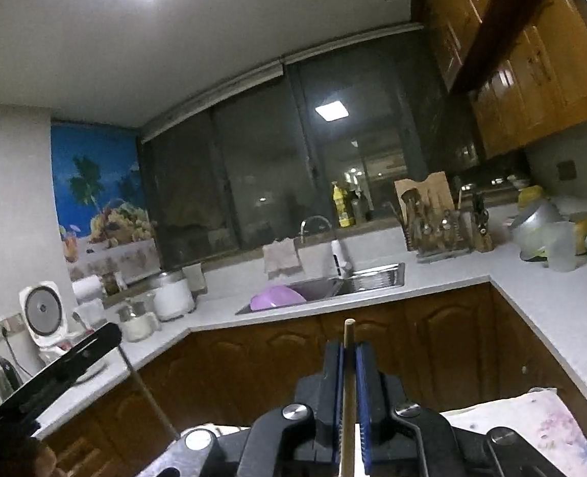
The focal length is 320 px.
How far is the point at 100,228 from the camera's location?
1.862m

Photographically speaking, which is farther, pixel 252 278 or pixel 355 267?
pixel 252 278

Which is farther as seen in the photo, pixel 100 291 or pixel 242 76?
pixel 242 76

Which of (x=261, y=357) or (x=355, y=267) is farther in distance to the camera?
(x=355, y=267)

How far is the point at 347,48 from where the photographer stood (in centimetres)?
178.5

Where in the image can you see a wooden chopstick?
(347, 469)

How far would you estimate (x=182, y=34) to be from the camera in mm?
1380

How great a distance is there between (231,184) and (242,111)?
1.735ft

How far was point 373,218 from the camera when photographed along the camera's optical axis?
5.959 feet

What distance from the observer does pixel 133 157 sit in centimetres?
227.6

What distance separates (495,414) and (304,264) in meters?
1.498

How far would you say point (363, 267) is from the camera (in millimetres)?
1717

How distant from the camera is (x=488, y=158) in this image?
1442 mm

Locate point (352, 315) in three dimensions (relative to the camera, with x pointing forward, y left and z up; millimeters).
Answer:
(1227, -235, -310)

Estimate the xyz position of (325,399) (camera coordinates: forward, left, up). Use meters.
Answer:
(0.082, -0.008, -0.046)

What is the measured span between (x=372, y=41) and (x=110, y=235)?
2157 millimetres

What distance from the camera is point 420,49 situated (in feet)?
5.329

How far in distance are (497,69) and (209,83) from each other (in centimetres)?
181.2
